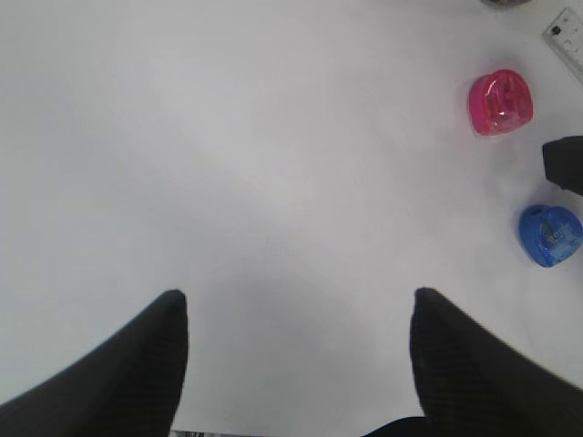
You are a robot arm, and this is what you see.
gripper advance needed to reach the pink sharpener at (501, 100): 20 cm
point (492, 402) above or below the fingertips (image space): below
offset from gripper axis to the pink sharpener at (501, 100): 13 cm right and 3 cm up
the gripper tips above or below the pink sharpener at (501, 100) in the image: below
